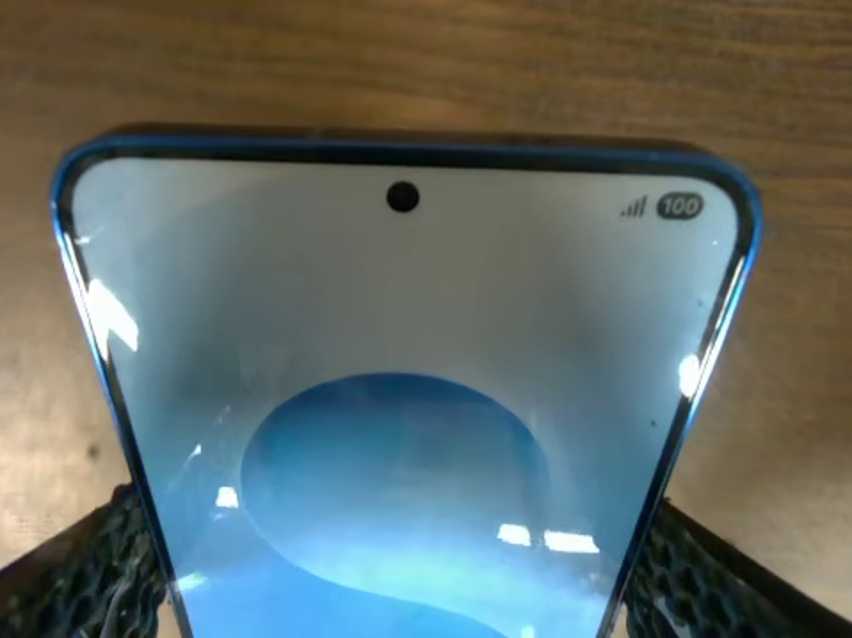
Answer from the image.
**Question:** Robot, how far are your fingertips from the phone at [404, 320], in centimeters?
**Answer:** 4.2 centimeters.

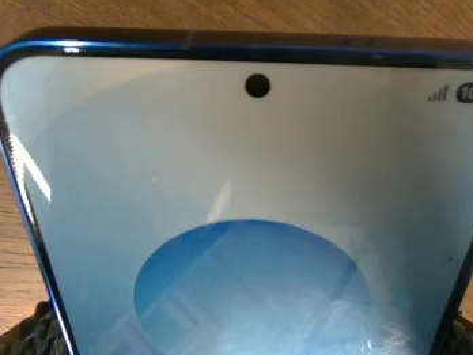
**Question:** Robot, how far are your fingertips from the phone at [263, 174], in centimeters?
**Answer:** 4.4 centimeters.

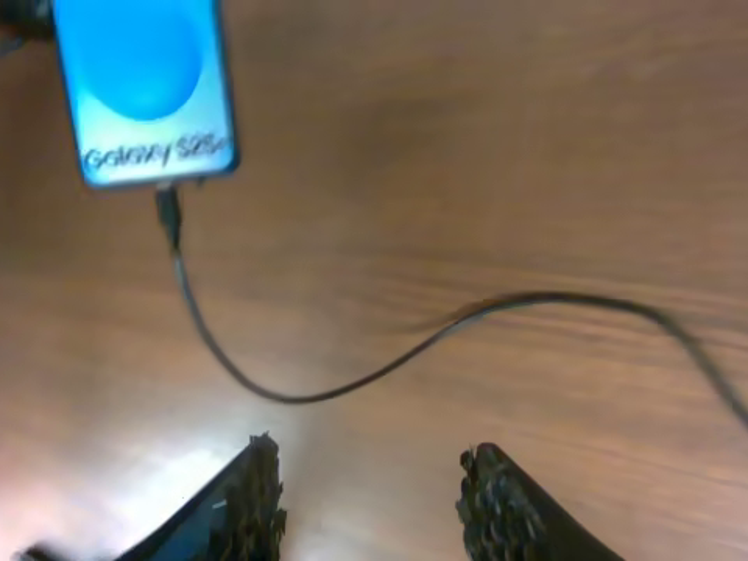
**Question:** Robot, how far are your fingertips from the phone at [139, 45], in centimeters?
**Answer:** 21.4 centimeters.

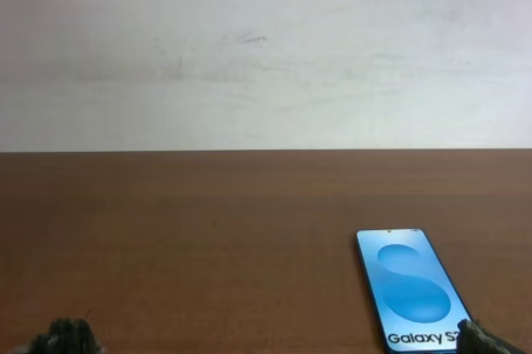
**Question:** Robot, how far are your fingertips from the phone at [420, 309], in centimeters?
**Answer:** 25.6 centimeters.

